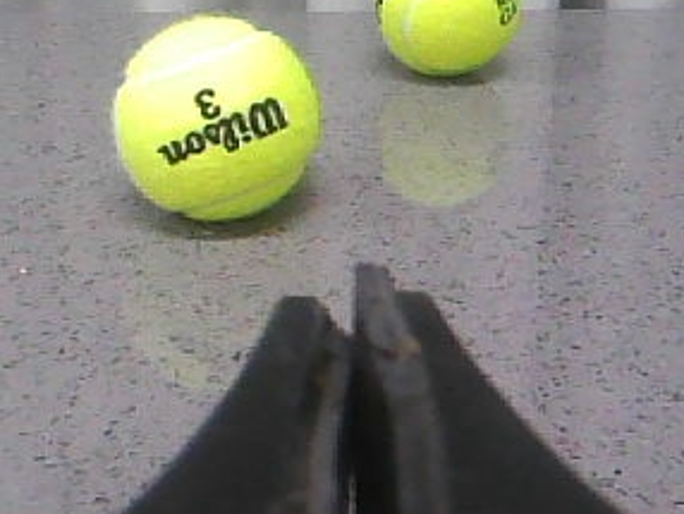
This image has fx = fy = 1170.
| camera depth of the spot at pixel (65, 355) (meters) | 0.323 |
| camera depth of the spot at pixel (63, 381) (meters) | 0.311 |
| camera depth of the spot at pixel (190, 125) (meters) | 0.362 |
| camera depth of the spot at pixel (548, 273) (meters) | 0.365 |
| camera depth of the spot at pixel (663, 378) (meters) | 0.312 |
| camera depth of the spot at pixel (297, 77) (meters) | 0.381 |
